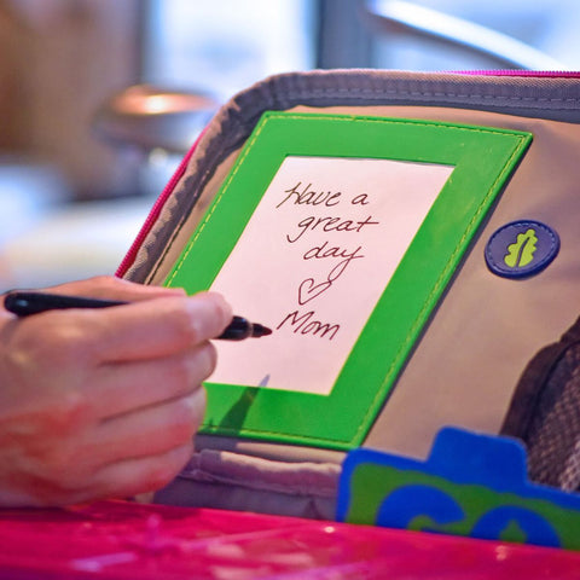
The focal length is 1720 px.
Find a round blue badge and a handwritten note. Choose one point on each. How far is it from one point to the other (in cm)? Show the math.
Round blue badge: at (521, 249), depth ≈ 82.4 cm
Handwritten note: at (319, 265), depth ≈ 86.3 cm
Gap across the image ≈ 9.6 cm
Depth gap = 86.3 − 82.4 = 3.9 cm
Distance = √(gap across the image² + depth gap²) = √(9.6² + 3.9²) = 10.4 cm
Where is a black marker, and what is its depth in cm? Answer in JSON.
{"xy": [81, 302], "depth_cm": 77.7}
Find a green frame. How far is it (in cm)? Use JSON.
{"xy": [398, 296], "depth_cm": 82.8}
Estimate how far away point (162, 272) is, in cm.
92.0
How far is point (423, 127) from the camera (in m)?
0.895
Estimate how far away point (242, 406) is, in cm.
83.1
